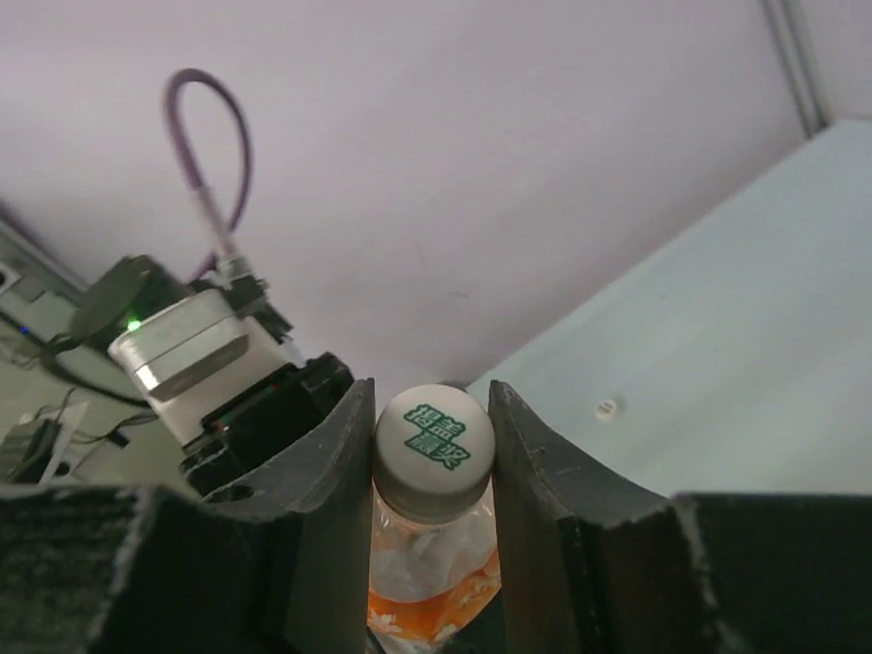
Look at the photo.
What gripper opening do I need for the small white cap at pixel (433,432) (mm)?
Close to 26 mm.
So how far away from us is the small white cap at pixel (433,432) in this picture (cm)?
Maybe 11.9 cm.
